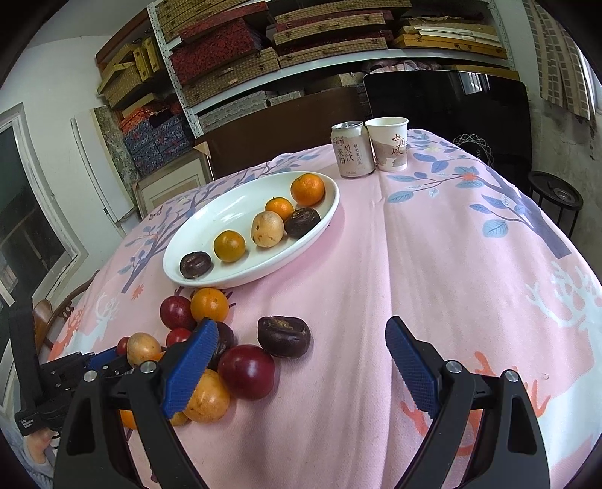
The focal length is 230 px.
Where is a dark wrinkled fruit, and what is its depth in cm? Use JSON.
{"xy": [284, 336], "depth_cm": 15.4}
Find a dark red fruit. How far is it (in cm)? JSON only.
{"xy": [247, 370], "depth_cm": 13.4}
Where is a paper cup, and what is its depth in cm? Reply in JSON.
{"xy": [389, 148], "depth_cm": 31.7}
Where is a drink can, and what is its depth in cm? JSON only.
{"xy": [352, 154], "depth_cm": 34.0}
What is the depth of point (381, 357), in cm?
14.0
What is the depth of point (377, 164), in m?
0.37
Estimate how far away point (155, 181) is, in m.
1.17
